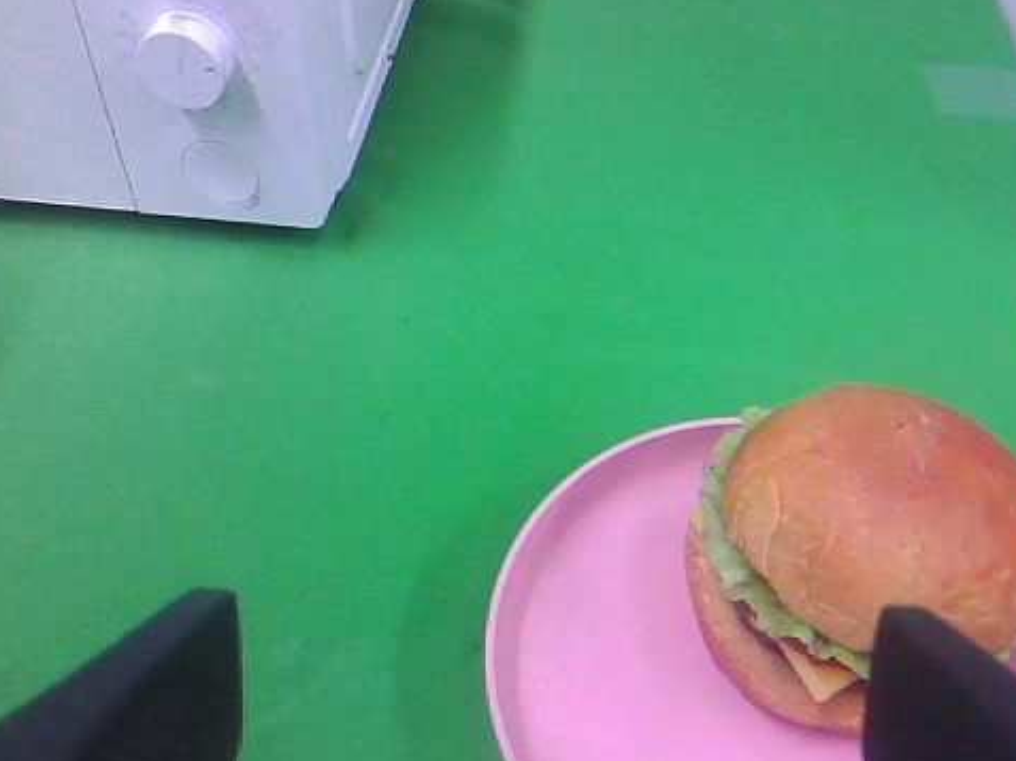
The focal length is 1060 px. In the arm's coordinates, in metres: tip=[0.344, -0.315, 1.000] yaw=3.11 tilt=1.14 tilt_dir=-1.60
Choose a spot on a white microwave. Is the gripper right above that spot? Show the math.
White microwave: at (141, 73)
Where the gripper would land: below the picture
Gap right in the picture ≈ -0.170 m
Gap up in the picture ≈ 0.342 m
Picture right, in the arm's axes = (cos(yaw), sin(yaw)) = (cos(3.11), sin(3.11)) = (-1.000, 0.032)
Picture up, in the arm's axes = (-sin(yaw), cos(yaw)) = (-0.032, -1.000)
Move = gap right * picture right + gap up * picture up = -0.170 * (-1.000, 0.032) + 0.342 * (-0.032, -1.000) = (0.159, -0.347) m
Goal = tip + move = (0.344, -0.315) + (0.159, -0.347) = (0.503, -0.662) m
Distance to move = sqrt(0.159^2 + (-0.347)^2) = 0.382 m
Lined up (within 0.02 m)? 0.382 >= 0.02, so no
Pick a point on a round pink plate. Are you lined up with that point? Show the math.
Round pink plate: at (610, 745)
Where the gripper would land: below the picture
Gap right in the picture ≈ 0.020 m
Gap up in the picture ≈ 0.108 m
Picture right, in the arm's axes = (cos(yaw), sin(yaw)) = (cos(3.11), sin(3.11)) = (-1.000, 0.032)
Picture up, in the arm's axes = (-sin(yaw), cos(yaw)) = (-0.032, -1.000)
Move = gap right * picture right + gap up * picture up = 0.020 * (-1.000, 0.032) + 0.108 * (-0.032, -1.000) = (-0.023, -0.107) m
Goal = tip + move = (0.344, -0.315) + (-0.023, -0.107) = (0.321, -0.422) m
Distance to move = sqrt((-0.023)^2 + (-0.107)^2) = 0.109 m
Lined up (within 0.02 m)? 0.109 >= 0.02, so no
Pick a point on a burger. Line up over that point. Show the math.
Burger: at (867, 546)
Where the gripper would land: below the picture
Gap right in the picture ≈ 0.091 m
Gap up in the picture ≈ 0.123 m
Picture right, in the arm's axes = (cos(yaw), sin(yaw)) = (cos(3.11), sin(3.11)) = (-1.000, 0.032)
Picture up, in the arm's axes = (-sin(yaw), cos(yaw)) = (-0.032, -1.000)
Move = gap right * picture right + gap up * picture up = 0.091 * (-1.000, 0.032) + 0.123 * (-0.032, -1.000) = (-0.095, -0.120) m
Goal = tip + move = (0.344, -0.315) + (-0.095, -0.120) = (0.249, -0.435) m
Distance to move = sqrt((-0.095)^2 + (-0.120)^2) = 0.153 m
Already lined up (within 0.02 m)? 0.153 >= 0.02, so no
